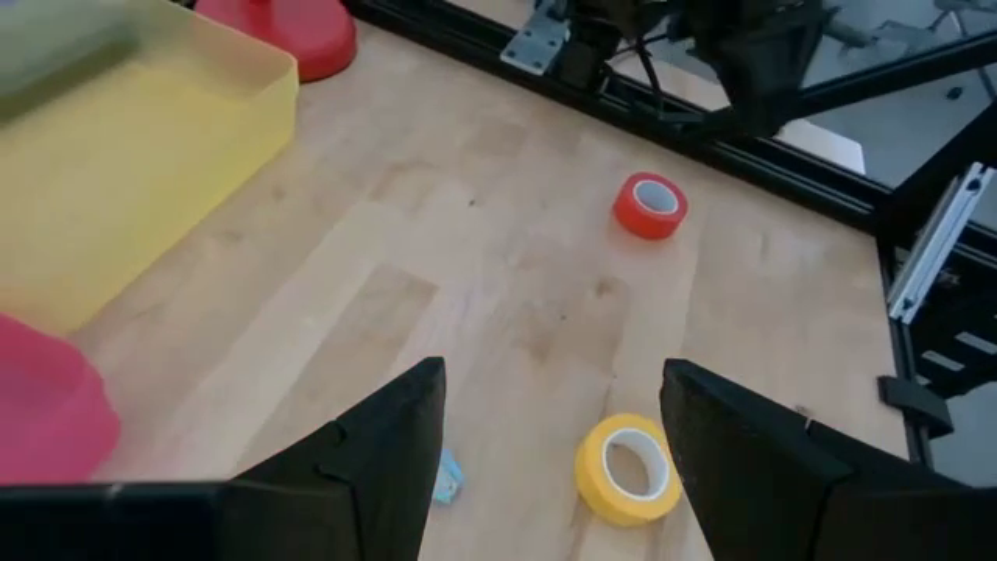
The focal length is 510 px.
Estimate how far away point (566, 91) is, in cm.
53.7
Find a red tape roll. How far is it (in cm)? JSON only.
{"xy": [648, 208], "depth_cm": 44.0}
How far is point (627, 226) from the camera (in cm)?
45.1
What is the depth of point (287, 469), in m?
0.061
